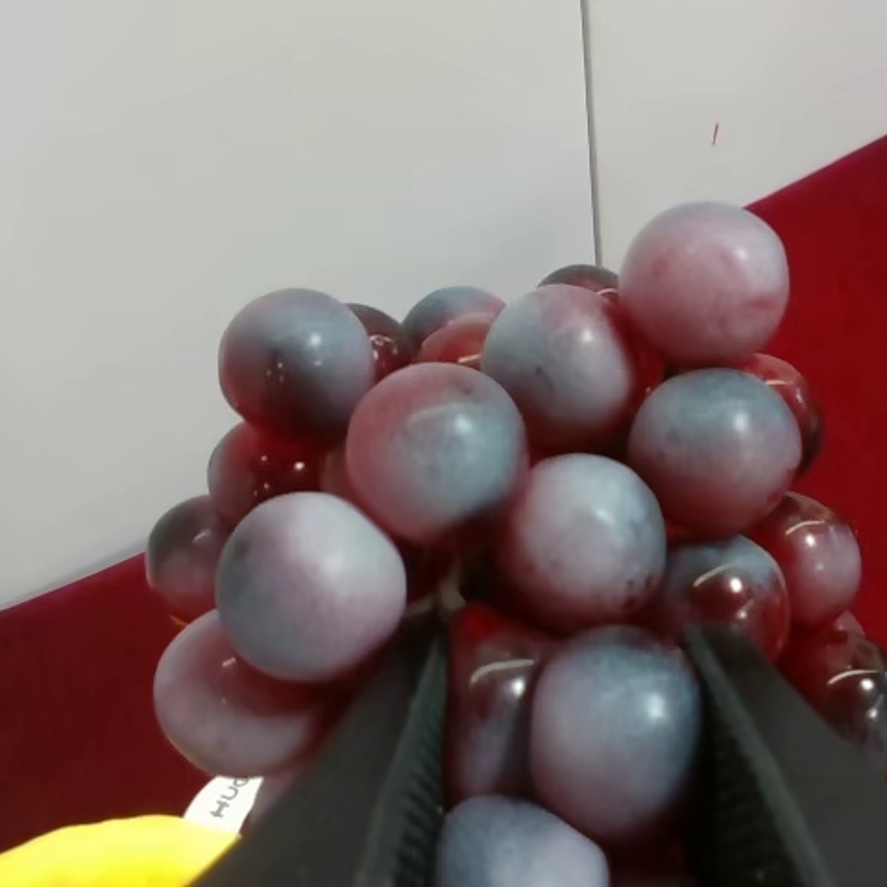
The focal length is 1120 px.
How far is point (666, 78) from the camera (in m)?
0.532
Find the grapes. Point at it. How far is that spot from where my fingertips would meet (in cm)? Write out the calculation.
Where the fingertips would meet: at (570, 708), depth ≈ 12.0 cm
Grapes: at (549, 501), depth ≈ 10.9 cm
Forward = object depth − fingertip depth = 10.9 − 12.0 = -1.1 cm
Right of the fingertips ≈ -0.2 cm
Down from the fingertips ≈ -2.3 cm
Total distance = √(forward² + right² + down²) = √((-1.1)² + (-0.2)² + (-2.3)²) = 2.6 cm
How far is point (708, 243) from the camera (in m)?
0.113
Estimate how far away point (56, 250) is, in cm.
41.4
